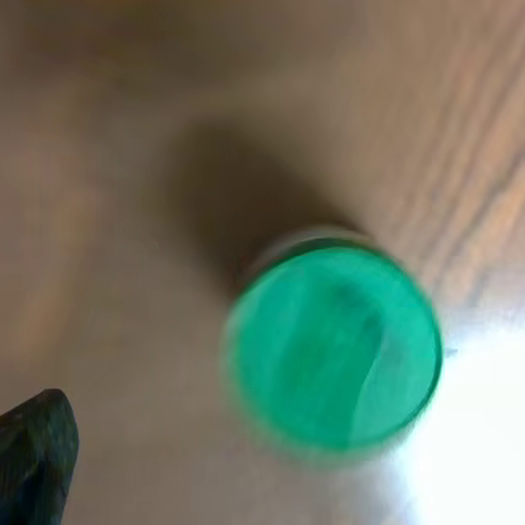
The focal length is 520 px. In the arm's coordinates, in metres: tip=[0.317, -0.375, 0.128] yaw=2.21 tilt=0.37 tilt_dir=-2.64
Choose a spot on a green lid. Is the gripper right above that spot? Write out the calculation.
Green lid: pixel (335, 349)
Going straight down, the gripper lands at: (315, 345)
Error right in the picture ~ 0.005 m
Error up in the picture ~ -0.001 m
Picture right, in the arm's axes = (cos(yaw), sin(yaw)) = (cos(2.21), sin(2.21)) = (-0.597, 0.803)
Picture up, in the arm's axes = (-sin(yaw), cos(yaw)) = (-0.803, -0.597)
Move = error right * picture right + error up * picture up = 0.005 * (-0.597, 0.803) + (-0.001) * (-0.803, -0.597) = (-0.002, 0.005) m
Target = tip + move = (0.317, -0.375) + (-0.002, 0.005) = (0.315, -0.370) m
Length of the move = sqrt((-0.002)**2 + 0.005**2) = 0.005 m
Lined up (within 0.02 m)? 0.005 < 0.02, so yes
